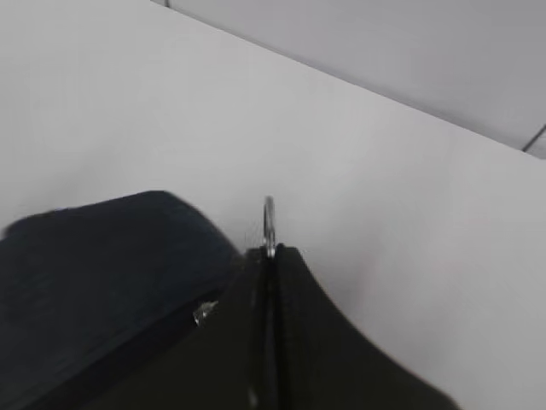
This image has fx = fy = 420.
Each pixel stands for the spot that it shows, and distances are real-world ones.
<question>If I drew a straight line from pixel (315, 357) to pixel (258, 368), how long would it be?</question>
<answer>1.0 cm</answer>
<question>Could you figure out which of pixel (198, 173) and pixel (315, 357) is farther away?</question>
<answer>pixel (198, 173)</answer>
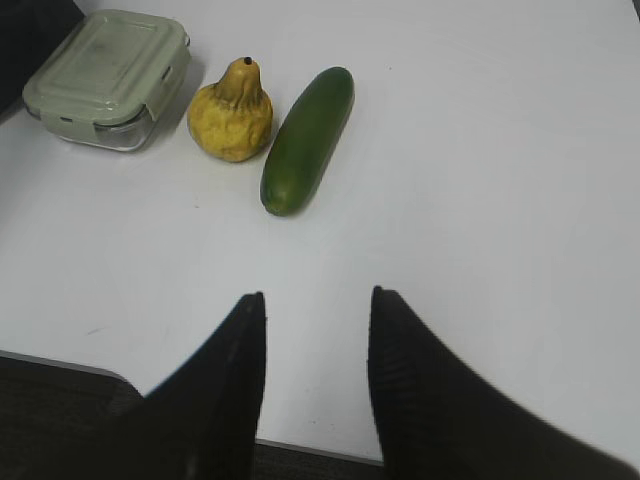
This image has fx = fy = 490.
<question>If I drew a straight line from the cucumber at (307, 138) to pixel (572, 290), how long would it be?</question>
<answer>23.9 cm</answer>
